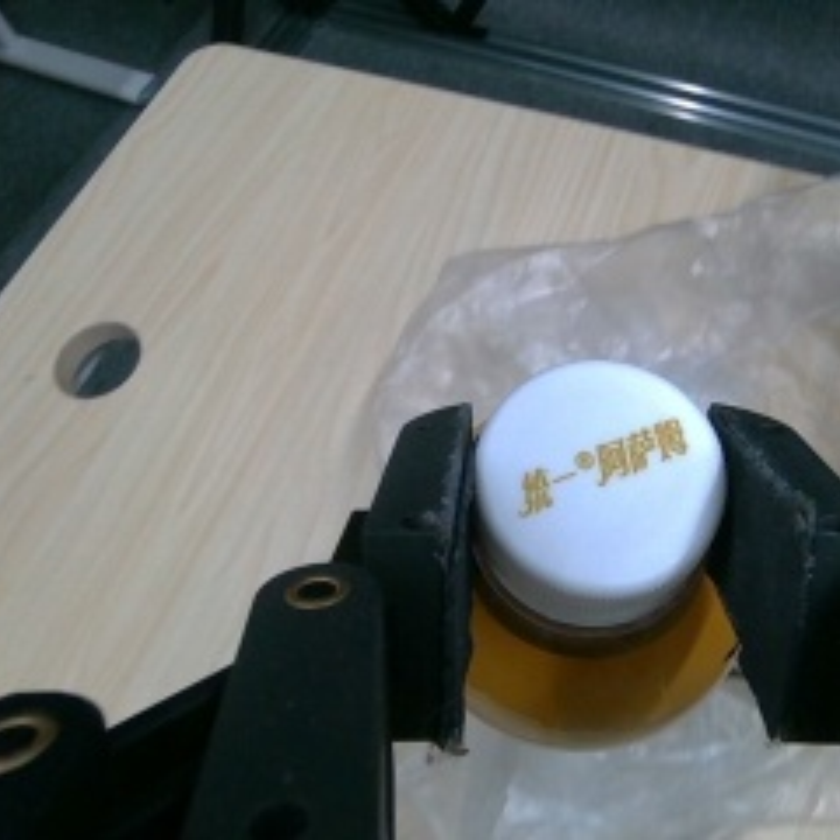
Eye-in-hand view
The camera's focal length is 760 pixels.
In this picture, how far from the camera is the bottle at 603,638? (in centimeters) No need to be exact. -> 9 centimeters
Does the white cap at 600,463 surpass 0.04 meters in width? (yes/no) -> no
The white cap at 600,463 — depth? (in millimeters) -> 91 millimeters
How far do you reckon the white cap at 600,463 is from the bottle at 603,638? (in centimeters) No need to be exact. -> 2 centimeters
